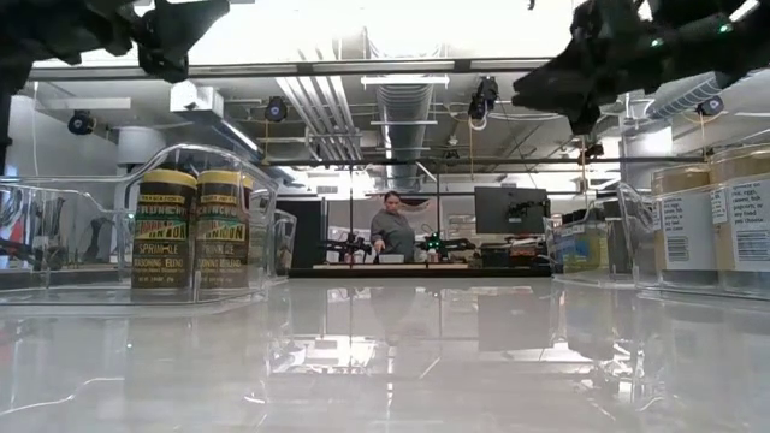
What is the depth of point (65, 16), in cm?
29.8
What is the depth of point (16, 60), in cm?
32.5
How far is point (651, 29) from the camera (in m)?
0.393
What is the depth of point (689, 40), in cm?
37.7
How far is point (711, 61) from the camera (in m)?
0.384
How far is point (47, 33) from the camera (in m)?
0.305
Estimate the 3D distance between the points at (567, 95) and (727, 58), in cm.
14.2
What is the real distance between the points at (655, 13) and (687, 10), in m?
0.028
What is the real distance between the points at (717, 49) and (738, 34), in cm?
1.9
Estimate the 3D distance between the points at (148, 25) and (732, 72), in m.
0.555
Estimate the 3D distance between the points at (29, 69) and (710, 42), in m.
0.661
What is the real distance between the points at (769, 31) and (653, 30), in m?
0.099
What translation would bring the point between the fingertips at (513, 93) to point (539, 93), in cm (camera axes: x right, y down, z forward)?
3.3, -0.2, 0.8
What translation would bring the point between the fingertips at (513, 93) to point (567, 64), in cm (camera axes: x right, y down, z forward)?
4.4, -1.9, -3.6
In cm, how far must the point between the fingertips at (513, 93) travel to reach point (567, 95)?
6.2
